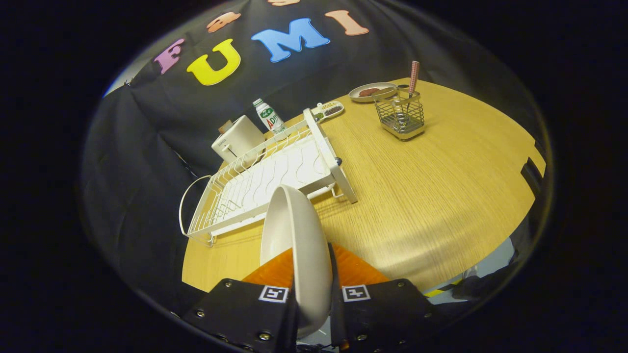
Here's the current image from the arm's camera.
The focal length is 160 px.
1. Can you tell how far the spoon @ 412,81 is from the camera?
17.7 centimetres
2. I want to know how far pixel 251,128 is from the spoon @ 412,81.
56.5 centimetres
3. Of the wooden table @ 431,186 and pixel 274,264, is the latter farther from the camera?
no
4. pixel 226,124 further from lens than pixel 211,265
yes
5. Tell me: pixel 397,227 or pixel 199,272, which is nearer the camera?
pixel 397,227
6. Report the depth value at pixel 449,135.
23.0 centimetres
